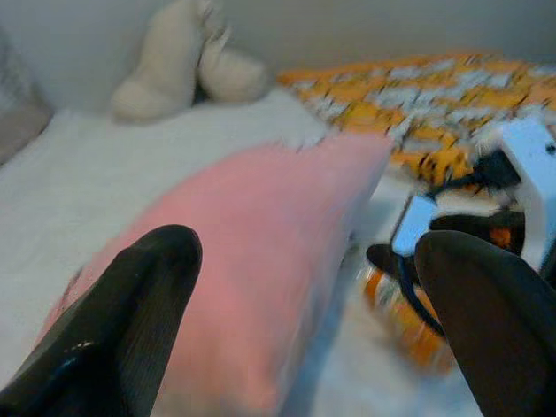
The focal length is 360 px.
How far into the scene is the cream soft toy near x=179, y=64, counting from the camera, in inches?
About 39.9 inches from the camera.
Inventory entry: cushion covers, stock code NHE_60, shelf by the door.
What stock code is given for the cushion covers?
NHE_60
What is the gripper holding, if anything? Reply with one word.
Nothing
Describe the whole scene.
Two dark gripper fingers reach in from the bottom of the view over a pale, bed-like surface with a pink cushion-like object in the middle. Behind it are a cream soft object that looks like a plush toy and a yellow, white and grey patterned cloth. On the right is an orange and white item near some white and black equipment with a dark cable.
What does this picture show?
A blurry view from a gripper shows a pink cushion-like object on a pale surface, with a cream soft object and a yellow patterned cloth behind it.
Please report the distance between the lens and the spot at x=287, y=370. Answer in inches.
That's 9.0 inches.
